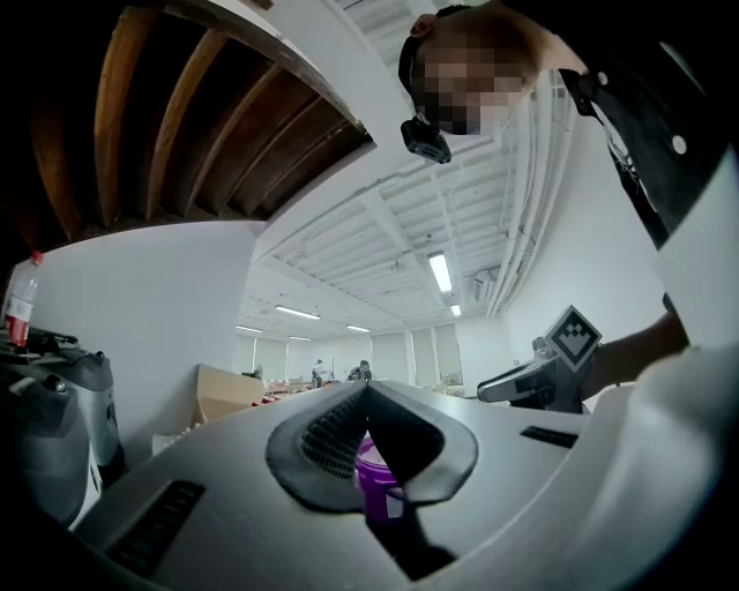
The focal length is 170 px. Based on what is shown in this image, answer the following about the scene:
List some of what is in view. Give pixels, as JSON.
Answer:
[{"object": "tub", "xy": [378, 478]}]

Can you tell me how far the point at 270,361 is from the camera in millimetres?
5238

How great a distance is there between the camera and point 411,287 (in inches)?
137.61

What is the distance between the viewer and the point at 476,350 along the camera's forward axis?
4.277 metres

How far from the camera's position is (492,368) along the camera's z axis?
394.6cm

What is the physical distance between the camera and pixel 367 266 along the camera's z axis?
8.663 ft

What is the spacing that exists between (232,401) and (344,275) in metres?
2.319

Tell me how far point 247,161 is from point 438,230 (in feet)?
6.357

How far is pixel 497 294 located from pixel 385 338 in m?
3.273

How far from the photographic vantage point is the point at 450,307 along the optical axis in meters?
4.008

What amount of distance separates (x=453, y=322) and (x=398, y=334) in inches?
64.75

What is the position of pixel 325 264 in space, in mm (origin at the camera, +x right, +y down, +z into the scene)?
(-619, -461, 2572)

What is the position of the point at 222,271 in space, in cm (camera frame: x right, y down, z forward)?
(-115.7, -18.9, 116.5)

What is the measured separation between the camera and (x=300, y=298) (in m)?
3.653

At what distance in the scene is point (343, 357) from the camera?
5.090 m

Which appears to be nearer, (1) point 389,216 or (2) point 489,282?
(1) point 389,216

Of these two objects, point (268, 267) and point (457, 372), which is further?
point (457, 372)

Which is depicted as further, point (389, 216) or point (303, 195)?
point (389, 216)
